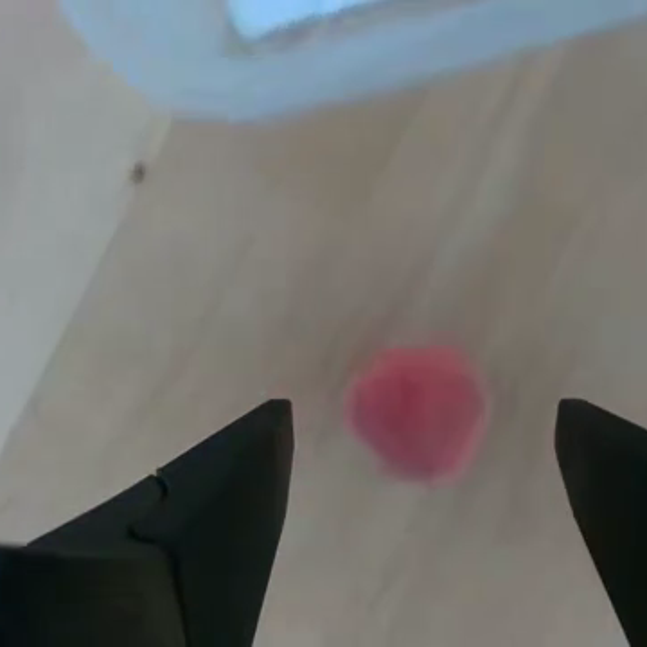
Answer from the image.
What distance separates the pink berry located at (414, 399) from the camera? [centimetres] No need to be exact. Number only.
14
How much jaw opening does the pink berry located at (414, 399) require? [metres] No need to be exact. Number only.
0.03
